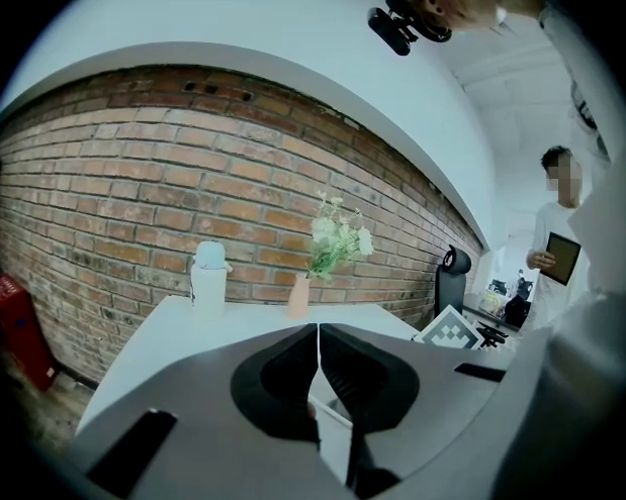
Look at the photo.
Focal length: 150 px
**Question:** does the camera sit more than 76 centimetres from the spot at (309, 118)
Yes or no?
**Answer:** No

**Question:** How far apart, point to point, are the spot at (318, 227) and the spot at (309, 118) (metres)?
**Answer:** 0.371 metres

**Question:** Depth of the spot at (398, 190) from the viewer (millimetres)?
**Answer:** 600 millimetres

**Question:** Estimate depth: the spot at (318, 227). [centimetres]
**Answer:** 37.8 centimetres

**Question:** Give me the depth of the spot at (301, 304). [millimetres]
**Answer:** 417 millimetres

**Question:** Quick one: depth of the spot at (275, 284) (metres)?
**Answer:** 0.461 metres

